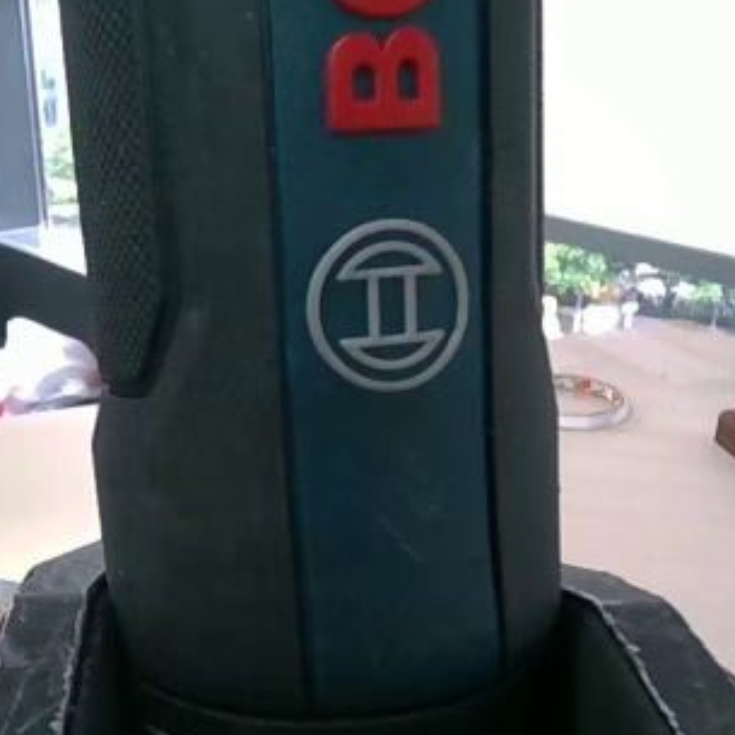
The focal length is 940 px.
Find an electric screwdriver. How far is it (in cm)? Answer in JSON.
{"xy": [307, 71], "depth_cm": 6.1}
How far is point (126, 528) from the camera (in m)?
0.073
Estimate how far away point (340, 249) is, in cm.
6.3
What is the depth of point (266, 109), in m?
0.062
